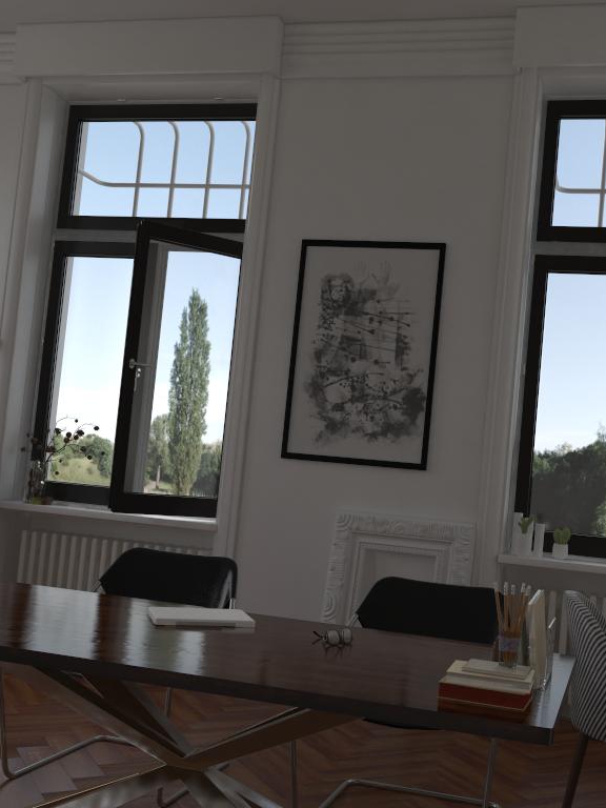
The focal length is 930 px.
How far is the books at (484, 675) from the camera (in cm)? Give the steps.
Endpoints: (446, 670), (533, 683)
Actual span ≈ 22.2 cm
Span in pixels = √((533 - 446)² + (683 - 670)²) = 88 px
Distance from the camera = focal length · actual span / span in pixels = 930 · 22.2 / 88 = 234.6 cm
